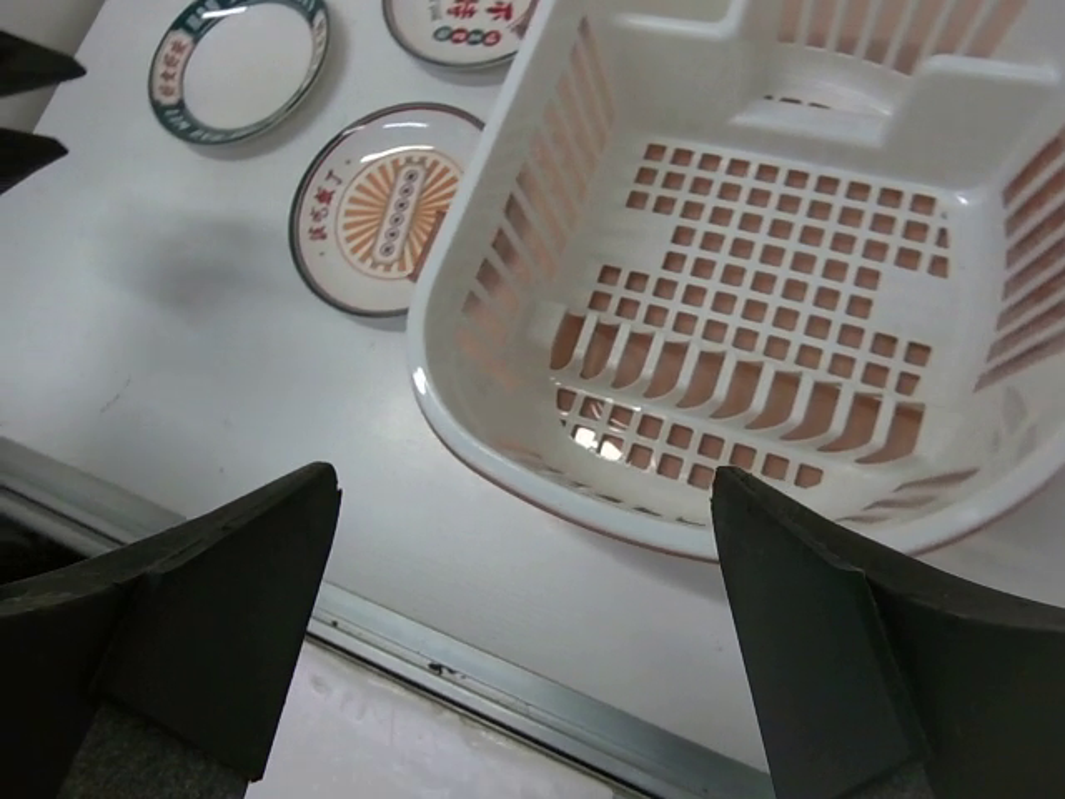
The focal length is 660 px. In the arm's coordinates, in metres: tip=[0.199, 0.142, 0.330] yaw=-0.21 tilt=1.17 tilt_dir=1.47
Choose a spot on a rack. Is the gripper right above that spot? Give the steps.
Rack: pixel (782, 267)
Going straight down, the gripper lands at: (620, 531)
Gap right in the picture ~ 0.098 m
Gap up in the picture ~ 0.194 m
Picture right, in the arm's axes = (cos(yaw), sin(yaw)) = (cos(-0.21), sin(-0.21)) = (0.978, -0.208)
Picture up, in the arm's axes = (-sin(yaw), cos(yaw)) = (0.208, 0.978)
Move = gap right * picture right + gap up * picture up = 0.098 * (0.978, -0.208) + 0.194 * (0.208, 0.978) = (0.136, 0.169) m
Goal = tip + move = (0.199, 0.142) + (0.136, 0.169) = (0.335, 0.311) m
Distance to move = sqrt(0.136**2 + 0.169**2) = 0.217 m
Lined up (within 0.02 m)? 0.217 >= 0.02, so no
